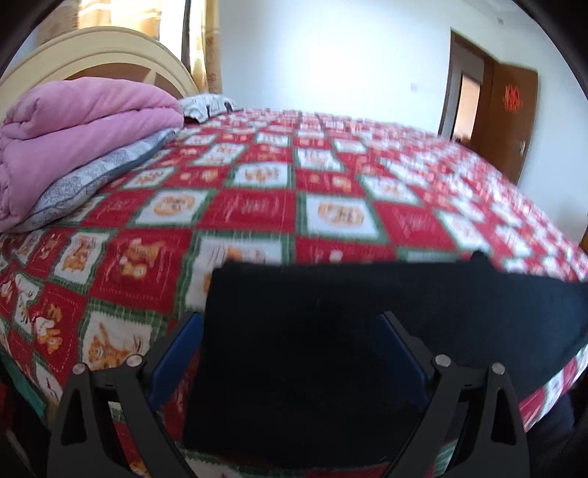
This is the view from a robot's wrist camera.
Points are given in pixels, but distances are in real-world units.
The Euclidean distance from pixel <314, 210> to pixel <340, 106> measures 2257 millimeters.
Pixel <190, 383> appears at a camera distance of 113 millimeters.
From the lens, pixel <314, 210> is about 248 millimeters away.
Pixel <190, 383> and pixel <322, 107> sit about 2424 millimeters from each other.
